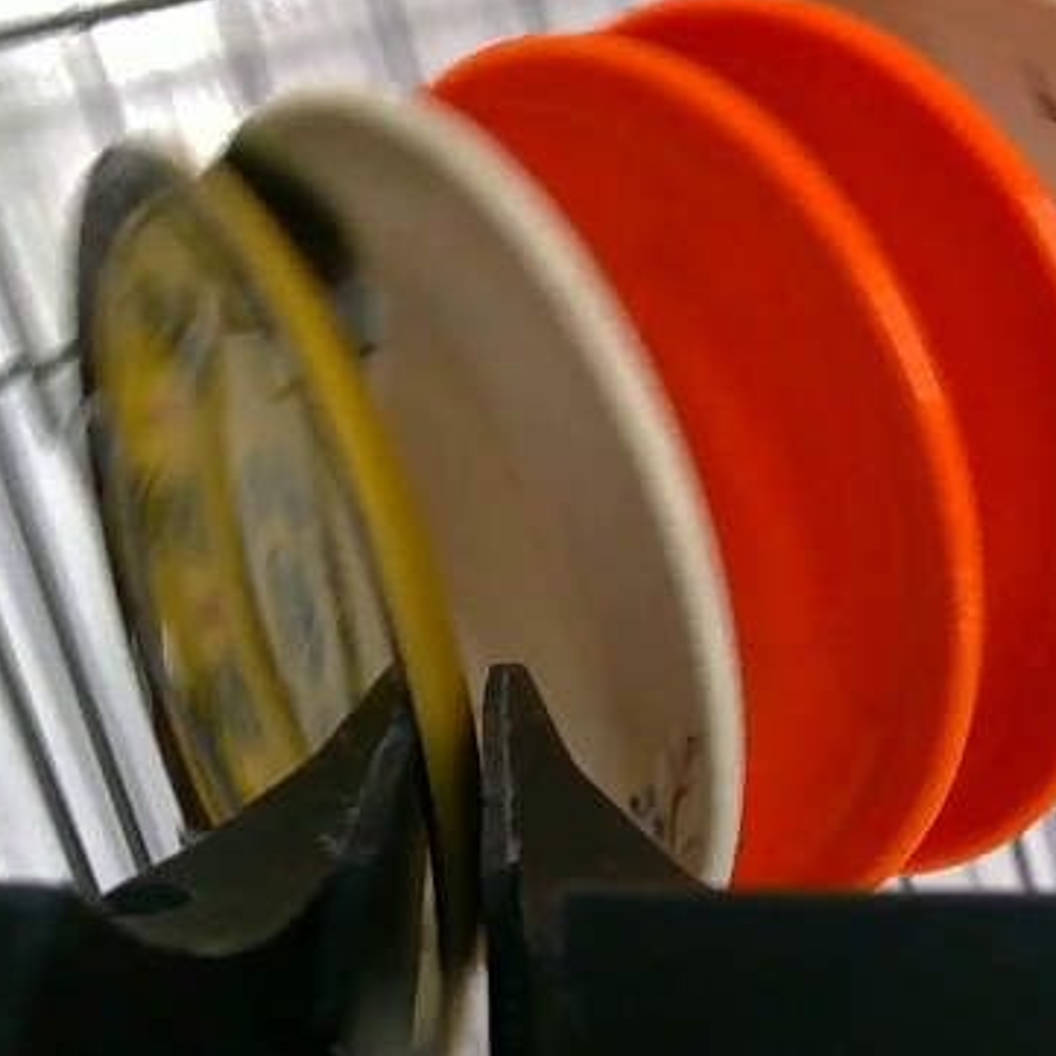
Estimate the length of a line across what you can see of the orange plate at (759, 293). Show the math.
Real size ≈ 11.9 cm
Opposite edges: (612, 40), (918, 844)
Size in the image = √((918 - 612)² + (844 - 40)²) = 860 px
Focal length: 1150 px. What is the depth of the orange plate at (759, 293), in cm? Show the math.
Distance from the camera = focal length · real size / size in the image = 1150 · 11.9 / 860 = 15.9 cm
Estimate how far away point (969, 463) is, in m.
0.148
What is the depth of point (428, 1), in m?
0.253
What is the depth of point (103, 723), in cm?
24.9
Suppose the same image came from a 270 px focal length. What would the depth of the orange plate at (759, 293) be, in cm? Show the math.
Distance from the camera = focal length · real size / size in the image = 270 · 11.9 / 860 = 3.7 cm
